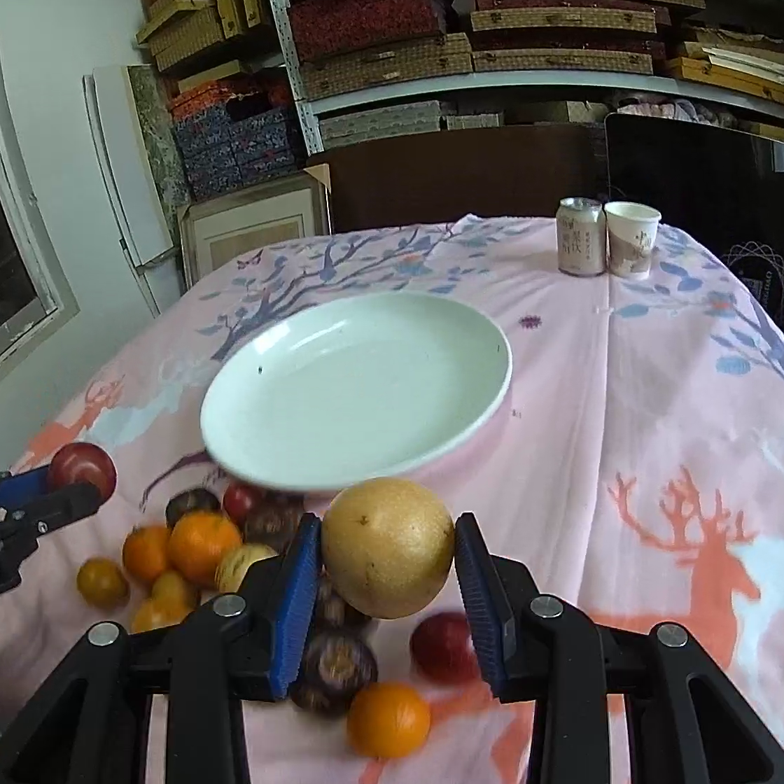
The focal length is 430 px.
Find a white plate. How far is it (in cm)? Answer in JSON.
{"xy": [369, 386], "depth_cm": 37.0}
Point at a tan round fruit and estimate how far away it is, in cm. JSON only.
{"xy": [385, 531], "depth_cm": 10.1}
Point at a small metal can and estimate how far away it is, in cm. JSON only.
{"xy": [579, 218], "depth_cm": 44.0}
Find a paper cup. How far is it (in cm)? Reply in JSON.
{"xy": [633, 225], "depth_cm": 40.6}
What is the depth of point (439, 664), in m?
0.167
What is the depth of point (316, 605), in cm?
19.5
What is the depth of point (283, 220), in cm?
131.9
